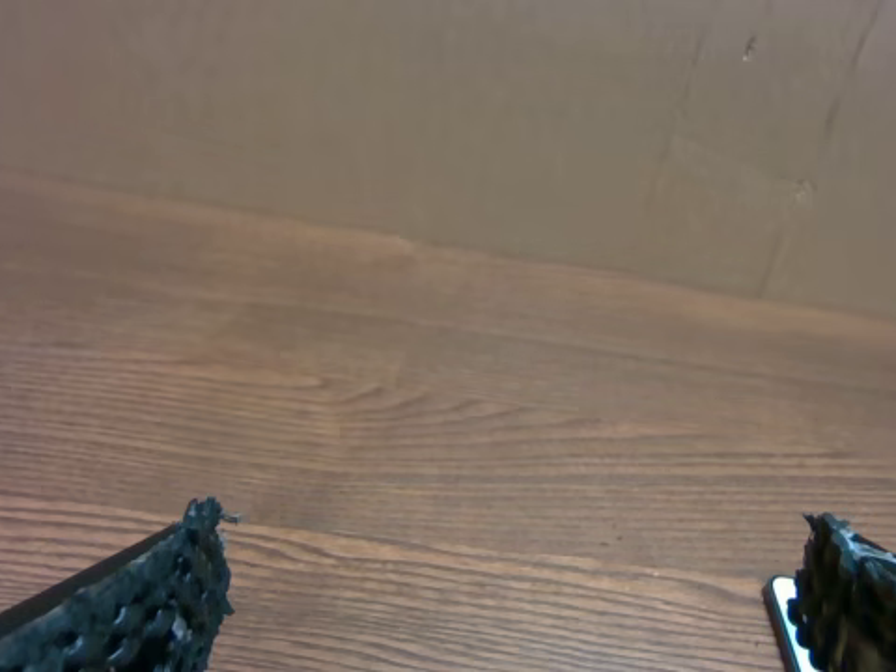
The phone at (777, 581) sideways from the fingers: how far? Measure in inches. right: 5.2
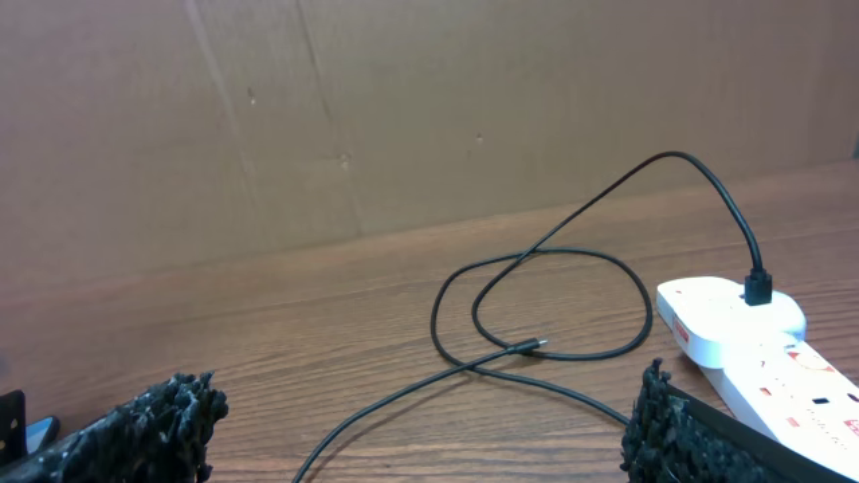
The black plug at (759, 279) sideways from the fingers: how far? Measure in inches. right: 8.2
